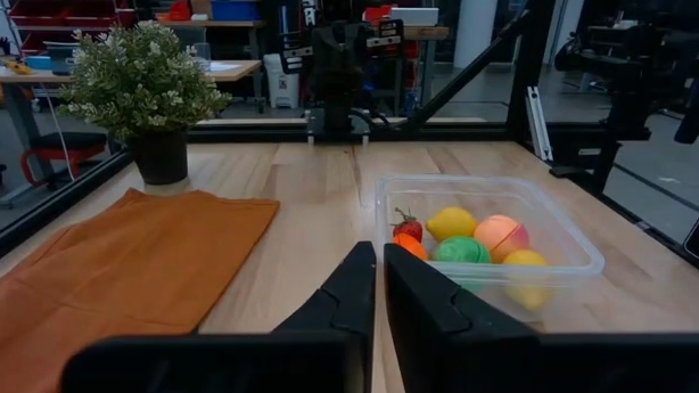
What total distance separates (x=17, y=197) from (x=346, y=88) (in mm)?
2785

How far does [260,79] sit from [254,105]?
310 mm

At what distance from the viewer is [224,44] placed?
4.527 meters

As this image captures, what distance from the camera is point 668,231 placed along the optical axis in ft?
1.468

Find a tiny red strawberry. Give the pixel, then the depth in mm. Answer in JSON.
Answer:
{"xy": [404, 223], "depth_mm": 371}

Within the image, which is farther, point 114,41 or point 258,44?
point 258,44

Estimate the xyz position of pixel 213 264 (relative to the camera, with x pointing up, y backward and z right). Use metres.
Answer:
(-0.069, -0.371, -0.138)

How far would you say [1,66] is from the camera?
7.018ft

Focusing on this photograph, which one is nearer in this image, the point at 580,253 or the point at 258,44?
the point at 580,253

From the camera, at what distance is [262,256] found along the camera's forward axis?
15.40 inches

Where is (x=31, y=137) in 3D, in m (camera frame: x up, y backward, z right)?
(0.409, -2.504, -2.198)

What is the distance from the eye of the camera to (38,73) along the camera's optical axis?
6.744 feet

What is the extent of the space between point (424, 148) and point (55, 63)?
2.353 metres

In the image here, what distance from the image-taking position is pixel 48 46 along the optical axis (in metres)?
2.063

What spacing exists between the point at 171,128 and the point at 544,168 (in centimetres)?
59.2

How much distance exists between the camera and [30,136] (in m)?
2.495

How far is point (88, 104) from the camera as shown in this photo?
448 millimetres

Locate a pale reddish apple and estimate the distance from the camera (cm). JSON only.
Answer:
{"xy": [502, 232], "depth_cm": 35.2}

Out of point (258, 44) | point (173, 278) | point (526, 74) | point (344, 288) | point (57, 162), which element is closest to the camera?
point (344, 288)
